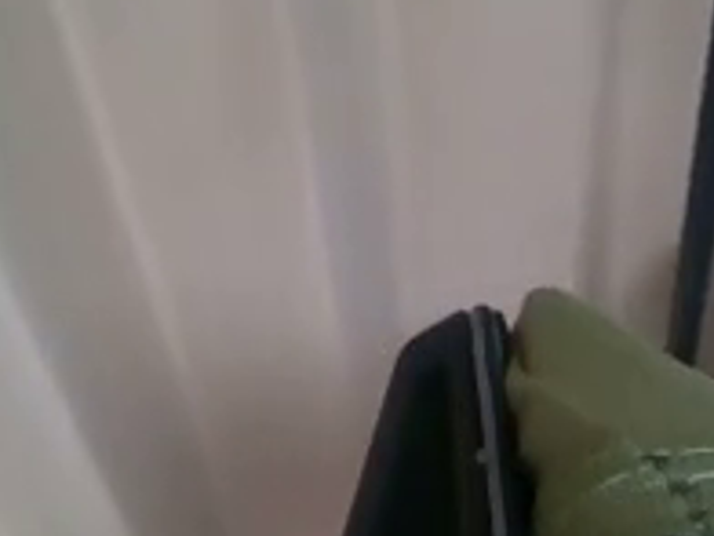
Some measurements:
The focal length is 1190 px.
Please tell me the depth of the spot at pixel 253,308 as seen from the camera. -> 0.820 metres
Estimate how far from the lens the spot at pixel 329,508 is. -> 0.994 metres
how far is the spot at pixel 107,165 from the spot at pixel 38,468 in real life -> 0.227 metres
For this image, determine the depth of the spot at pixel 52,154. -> 0.688 metres
